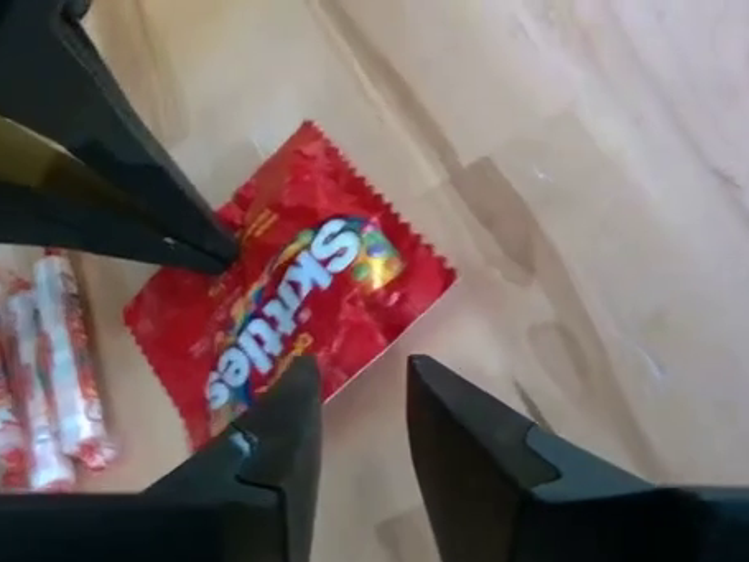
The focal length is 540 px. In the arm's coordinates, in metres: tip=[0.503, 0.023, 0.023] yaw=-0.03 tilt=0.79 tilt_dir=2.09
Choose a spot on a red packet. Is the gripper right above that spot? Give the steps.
Red packet: at (336, 277)
Spot straight below the gripper: (409, 395)
Offset right in the image ≈ -0.016 m
Offset up in the image ≈ 0.030 m
Image right, in the arm's axes = (cos(yaw), sin(yaw)) = (cos(-0.03), sin(-0.03)) = (1.000, -0.030)
Image up, in the arm's axes = (-sin(yaw), cos(yaw)) = (0.030, 1.000)
Move = offset right × image right + offset up × image up = -0.016 × (1.000, -0.030) + 0.030 × (0.030, 1.000) = (-0.015, 0.030) m
New position = tip + move = (0.503, 0.023) + (-0.015, 0.030) = (0.488, 0.053) m
Distance to move = √((-0.015)² + 0.030²) = 0.034 m
Lined up (within 0.02 m)? 0.034 ≥ 0.02, so no
